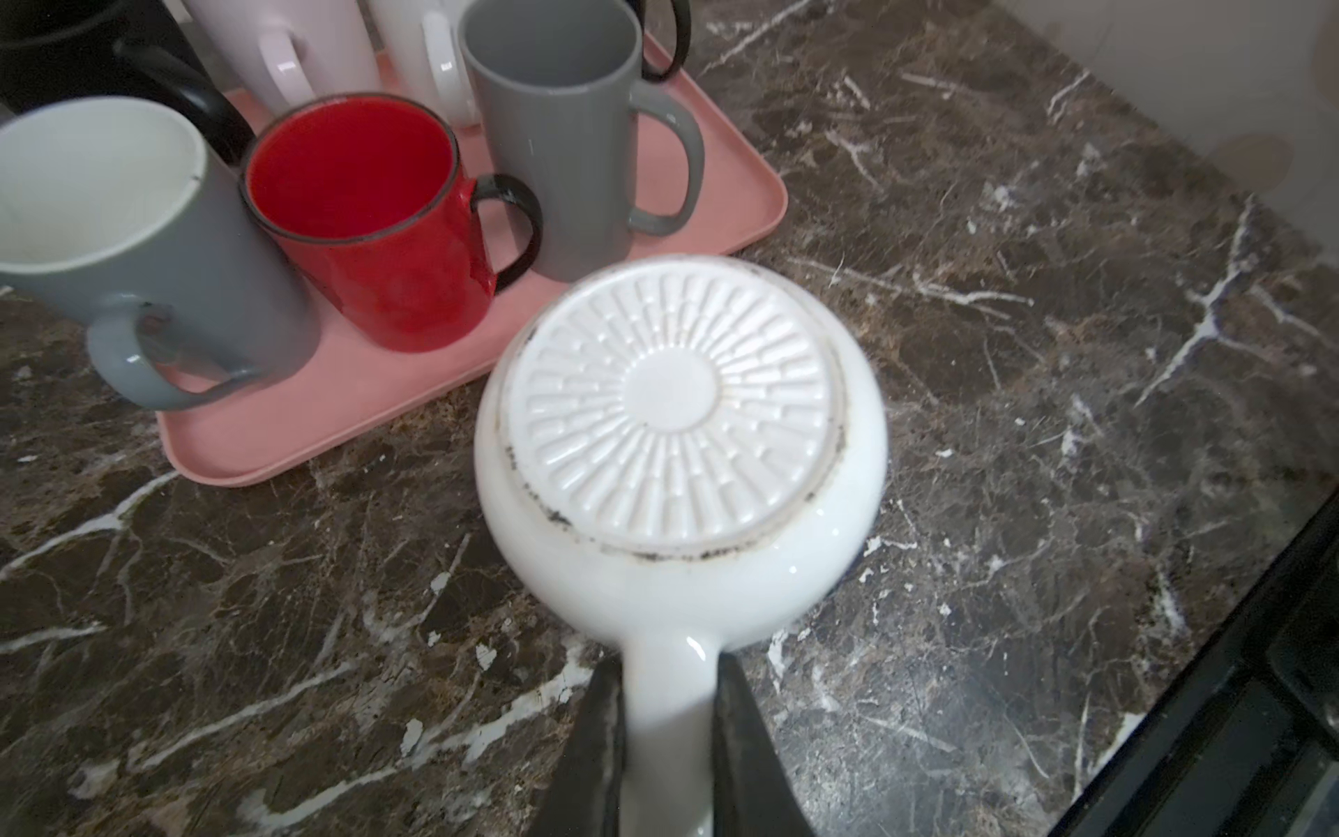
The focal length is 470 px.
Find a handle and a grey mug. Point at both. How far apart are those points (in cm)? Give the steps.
Handle: pixel (653, 102), depth: about 21.2 cm
Grey mug: pixel (565, 94), depth: about 19.2 cm
Gap in the image plane: about 3.7 cm
Depth gap = 21.2 - 19.2 = 2.0 cm
Total distance = sqrt(gap in the image plane^2 + depth gap^2) = sqrt(3.7^2 + 2.0^2) = 4.2 cm
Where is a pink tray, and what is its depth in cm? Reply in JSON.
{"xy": [239, 440], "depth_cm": 23.7}
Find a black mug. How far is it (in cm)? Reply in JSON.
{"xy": [109, 65], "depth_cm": 20.9}
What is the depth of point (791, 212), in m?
0.338
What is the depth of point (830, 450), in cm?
9.1
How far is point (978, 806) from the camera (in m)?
0.207
